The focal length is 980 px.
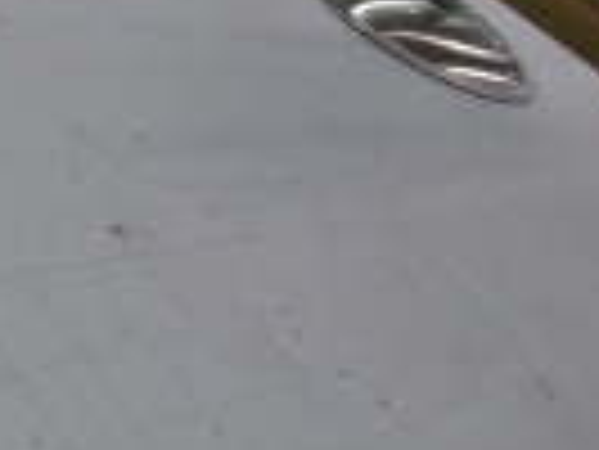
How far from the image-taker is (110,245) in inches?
10.70

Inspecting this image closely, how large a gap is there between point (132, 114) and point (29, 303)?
0.387ft

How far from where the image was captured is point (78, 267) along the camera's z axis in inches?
10.15

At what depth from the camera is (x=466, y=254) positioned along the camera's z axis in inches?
14.80

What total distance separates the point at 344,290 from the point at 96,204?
0.083 meters

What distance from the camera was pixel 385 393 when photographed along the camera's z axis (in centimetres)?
27.7

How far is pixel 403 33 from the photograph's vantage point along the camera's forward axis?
21.43 inches

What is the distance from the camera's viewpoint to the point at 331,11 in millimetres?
540

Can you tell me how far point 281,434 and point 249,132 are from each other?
15.7 cm

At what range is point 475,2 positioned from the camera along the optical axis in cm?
72.2

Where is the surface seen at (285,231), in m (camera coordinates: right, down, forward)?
(-0.005, 0.003, 0.325)

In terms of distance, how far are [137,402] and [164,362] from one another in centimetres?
1.8

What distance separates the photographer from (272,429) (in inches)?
9.55

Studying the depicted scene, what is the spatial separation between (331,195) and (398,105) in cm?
12.2

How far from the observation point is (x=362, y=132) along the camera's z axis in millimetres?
423

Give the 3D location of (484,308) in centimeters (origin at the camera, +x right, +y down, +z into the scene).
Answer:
(6.4, 3.0, 34.7)

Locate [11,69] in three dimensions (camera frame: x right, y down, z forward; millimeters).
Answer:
(-97, -52, 326)
